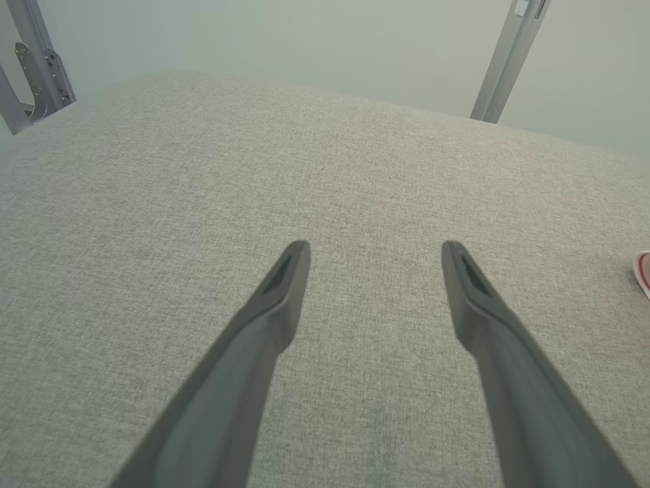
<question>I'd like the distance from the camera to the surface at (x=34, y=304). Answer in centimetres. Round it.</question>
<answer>18 cm</answer>
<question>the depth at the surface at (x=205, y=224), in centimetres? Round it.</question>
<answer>22 cm</answer>
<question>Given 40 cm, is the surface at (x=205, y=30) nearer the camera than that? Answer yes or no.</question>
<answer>no</answer>
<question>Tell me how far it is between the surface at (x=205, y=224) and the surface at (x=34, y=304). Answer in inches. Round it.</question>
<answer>4 in</answer>
